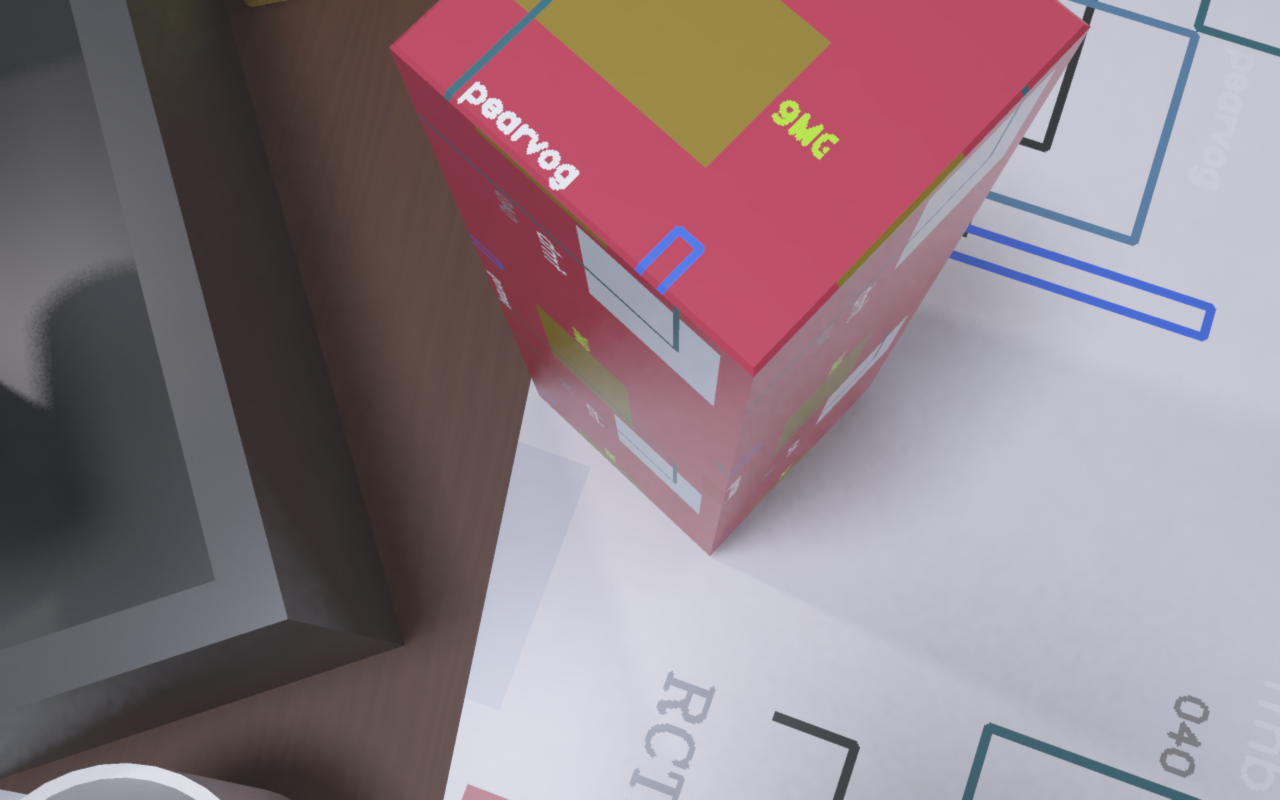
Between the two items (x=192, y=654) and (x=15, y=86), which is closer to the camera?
(x=192, y=654)

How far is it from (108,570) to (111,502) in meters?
0.020

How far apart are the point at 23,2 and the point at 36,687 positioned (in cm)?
26.1

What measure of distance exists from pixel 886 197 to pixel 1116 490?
0.789ft

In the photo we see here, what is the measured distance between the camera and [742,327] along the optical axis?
0.177 m

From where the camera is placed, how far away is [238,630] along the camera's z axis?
0.877ft

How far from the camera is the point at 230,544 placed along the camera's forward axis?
27.1 centimetres

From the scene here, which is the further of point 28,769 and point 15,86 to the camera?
point 15,86

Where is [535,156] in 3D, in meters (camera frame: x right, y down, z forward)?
(-0.014, -0.034, 0.183)

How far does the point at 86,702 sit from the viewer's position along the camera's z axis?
11.37 inches

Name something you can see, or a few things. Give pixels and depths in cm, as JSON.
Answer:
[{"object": "box", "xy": [721, 204], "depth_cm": 18.1}]

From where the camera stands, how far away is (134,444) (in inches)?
15.62

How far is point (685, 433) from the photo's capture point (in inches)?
9.93

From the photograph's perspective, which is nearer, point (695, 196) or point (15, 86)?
point (695, 196)

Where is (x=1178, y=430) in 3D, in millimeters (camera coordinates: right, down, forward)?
(159, 9, 393)

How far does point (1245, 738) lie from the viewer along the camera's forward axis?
37.3 centimetres

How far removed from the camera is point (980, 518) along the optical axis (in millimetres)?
389

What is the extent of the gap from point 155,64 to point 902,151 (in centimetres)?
19.9
